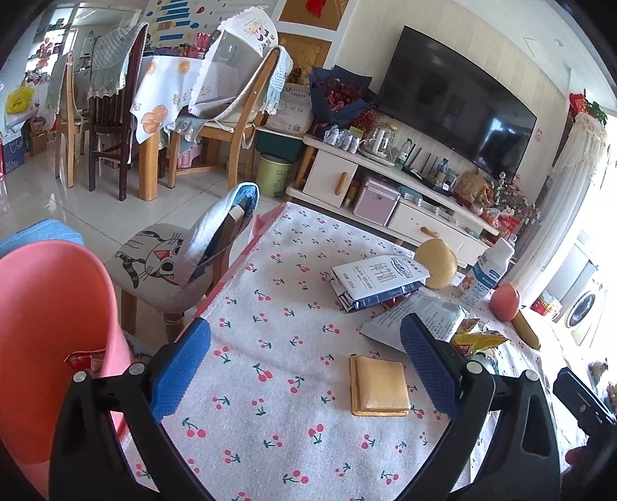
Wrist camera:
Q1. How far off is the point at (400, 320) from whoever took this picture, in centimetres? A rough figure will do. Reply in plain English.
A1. The point at (400, 320) has a depth from the camera of 24 centimeters.

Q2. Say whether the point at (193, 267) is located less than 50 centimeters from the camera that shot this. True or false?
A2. True.

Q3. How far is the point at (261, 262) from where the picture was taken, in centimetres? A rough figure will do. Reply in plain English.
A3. Measured from the camera, the point at (261, 262) is 28 centimeters away.

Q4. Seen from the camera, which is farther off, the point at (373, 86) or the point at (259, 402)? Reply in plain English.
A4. Comparing the point at (259, 402) and the point at (373, 86), the more distant object is the point at (373, 86).

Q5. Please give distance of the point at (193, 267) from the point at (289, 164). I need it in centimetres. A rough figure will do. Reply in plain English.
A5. The distance of the point at (193, 267) from the point at (289, 164) is about 121 centimeters.

